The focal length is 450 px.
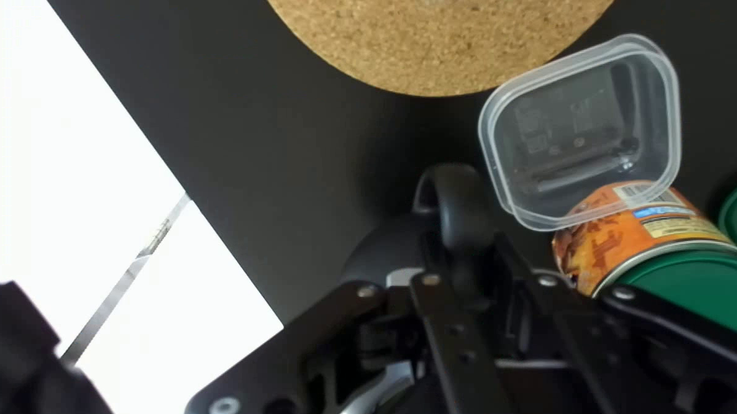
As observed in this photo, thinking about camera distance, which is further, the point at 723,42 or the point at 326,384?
the point at 723,42

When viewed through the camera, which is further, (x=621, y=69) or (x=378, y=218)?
(x=378, y=218)

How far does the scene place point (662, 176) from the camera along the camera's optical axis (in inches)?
8.70

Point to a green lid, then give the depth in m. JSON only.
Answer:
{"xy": [699, 289], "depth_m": 0.222}

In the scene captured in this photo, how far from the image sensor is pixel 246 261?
30.6 cm

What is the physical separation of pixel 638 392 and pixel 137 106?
10.17 inches

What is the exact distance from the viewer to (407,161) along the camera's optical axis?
0.261 m

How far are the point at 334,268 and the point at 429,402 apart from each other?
226 mm

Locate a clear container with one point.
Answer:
(581, 131)

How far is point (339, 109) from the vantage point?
0.245m

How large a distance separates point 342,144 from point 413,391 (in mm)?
184

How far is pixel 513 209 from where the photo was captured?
24.8 cm

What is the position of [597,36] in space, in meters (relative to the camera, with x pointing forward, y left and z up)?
(0.219, -0.112, 0.083)

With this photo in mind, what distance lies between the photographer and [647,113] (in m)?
0.211

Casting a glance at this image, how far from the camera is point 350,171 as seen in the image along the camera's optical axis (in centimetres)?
26.6

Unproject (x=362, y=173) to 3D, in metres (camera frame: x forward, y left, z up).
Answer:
(0.266, 0.003, 0.020)

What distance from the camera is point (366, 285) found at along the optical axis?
4.76 inches

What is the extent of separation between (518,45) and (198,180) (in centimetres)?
19.3

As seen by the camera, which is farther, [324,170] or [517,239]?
[517,239]
